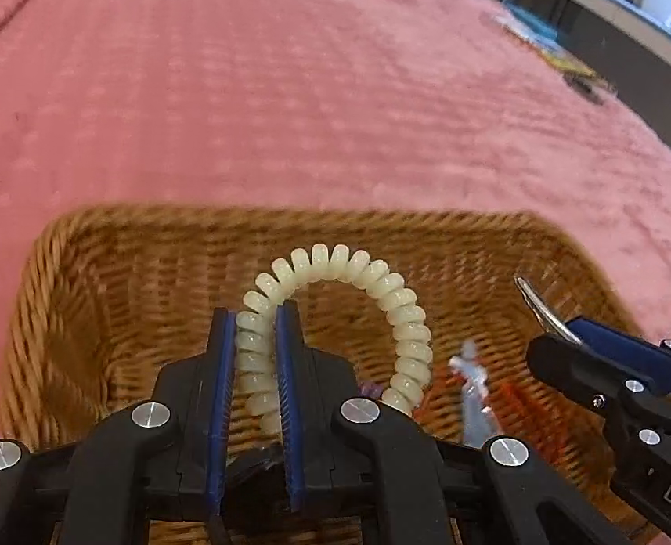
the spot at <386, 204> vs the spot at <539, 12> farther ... the spot at <539, 12>
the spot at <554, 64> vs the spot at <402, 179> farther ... the spot at <554, 64>
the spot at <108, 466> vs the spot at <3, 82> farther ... the spot at <3, 82>
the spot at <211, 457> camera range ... 7.5 cm
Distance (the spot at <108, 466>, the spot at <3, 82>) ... 38.7 cm
